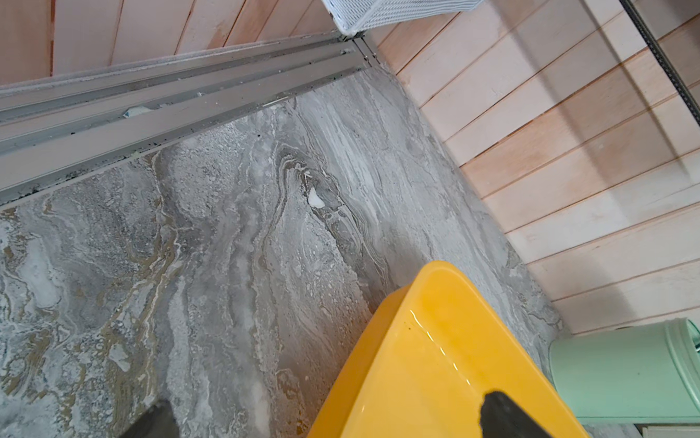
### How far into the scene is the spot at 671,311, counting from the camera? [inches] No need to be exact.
22 inches.

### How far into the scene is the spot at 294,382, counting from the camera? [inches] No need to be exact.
10 inches.

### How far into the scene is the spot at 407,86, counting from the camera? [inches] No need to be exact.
23 inches.

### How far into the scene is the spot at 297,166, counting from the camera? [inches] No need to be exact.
14 inches.

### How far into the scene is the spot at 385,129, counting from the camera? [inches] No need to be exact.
19 inches.

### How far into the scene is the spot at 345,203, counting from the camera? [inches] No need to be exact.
15 inches.

